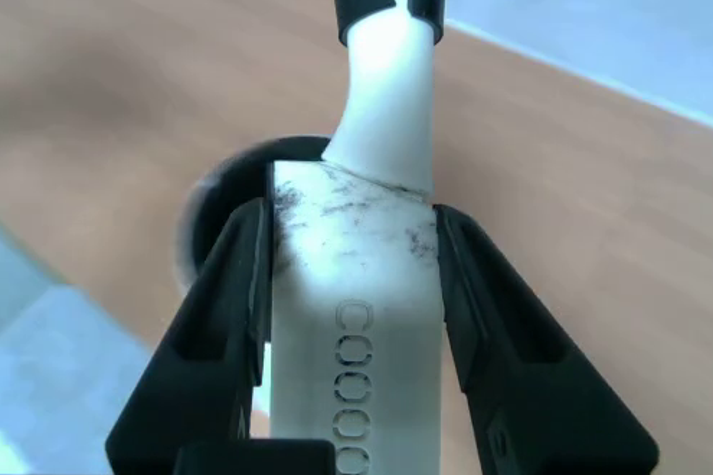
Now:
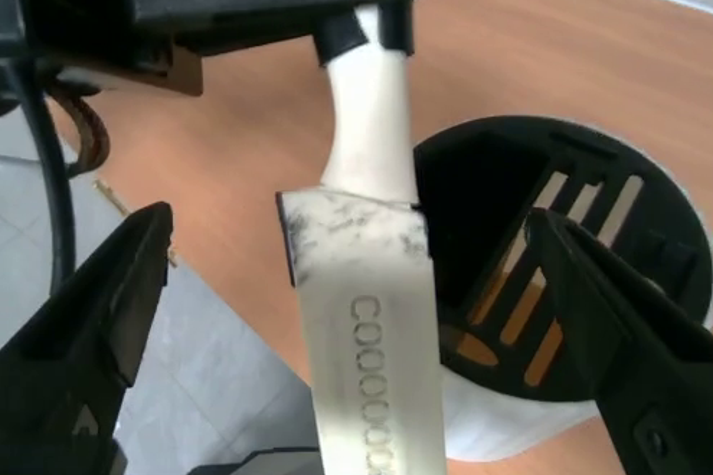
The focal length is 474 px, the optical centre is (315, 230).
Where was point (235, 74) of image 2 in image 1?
[115, 101]
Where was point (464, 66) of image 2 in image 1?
[322, 93]
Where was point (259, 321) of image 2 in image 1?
[135, 328]
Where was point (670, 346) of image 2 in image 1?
on the gripper
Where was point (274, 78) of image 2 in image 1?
[152, 105]
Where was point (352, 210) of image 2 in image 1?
moved
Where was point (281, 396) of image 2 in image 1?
hidden
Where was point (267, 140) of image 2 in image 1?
[144, 163]
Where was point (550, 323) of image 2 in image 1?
hidden
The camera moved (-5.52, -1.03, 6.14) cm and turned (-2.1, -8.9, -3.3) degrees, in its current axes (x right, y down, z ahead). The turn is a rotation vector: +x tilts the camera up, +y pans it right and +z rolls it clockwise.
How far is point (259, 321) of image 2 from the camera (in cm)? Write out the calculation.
Same point in image 1: (135, 328)
Lens distortion: small
Without the rotation = (135, 328) rotated by (2.1, 8.9, 3.3) degrees = (211, 298)
Shift in x = 211 − 259 = -48 px
Pixels from centre = 211 − 315 = -104 px
Depth = (focal length × move right − pixels from centre × move ahead) / shift = (474 × (-5.52) − (-104) × 6.14) / (-48) = (-2616.48 − (-638.56)) / (-48) = -1977.92 / (-48) = 41.2 cm
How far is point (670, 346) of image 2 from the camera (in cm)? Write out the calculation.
Same point in image 1: it moves with the camera, so can't triangulate
Estimated depth ≈ 7.8 cm
